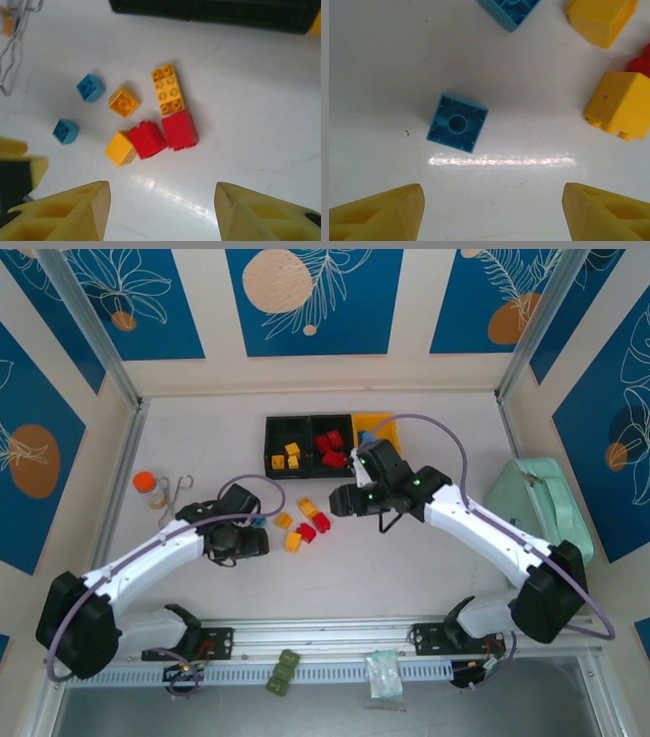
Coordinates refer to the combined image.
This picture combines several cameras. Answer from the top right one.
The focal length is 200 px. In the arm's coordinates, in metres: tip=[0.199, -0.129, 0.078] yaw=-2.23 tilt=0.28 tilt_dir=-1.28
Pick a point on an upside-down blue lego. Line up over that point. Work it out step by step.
Upside-down blue lego: pixel (458, 123)
Spot straight below the gripper: (479, 147)
Offset right in the picture ≈ -0.015 m
Offset up in the picture ≈ 0.025 m
Picture right, in the arm's axes = (cos(yaw), sin(yaw)) = (cos(-2.23), sin(-2.23)) = (-0.612, -0.790)
Picture up, in the arm's axes = (-sin(yaw), cos(yaw)) = (0.790, -0.612)
Move = offset right · picture right + offset up · picture up = -0.015 · (-0.612, -0.790) + 0.025 · (0.790, -0.612) = (0.029, -0.003) m
Goal = tip + move = (0.199, -0.129) + (0.029, -0.003) = (0.228, -0.132) m
Length of the move = √(0.029² + (-0.003)²) = 0.029 m
Lined up to begin with (within 0.02 m)? 0.029 ≥ 0.02, so no
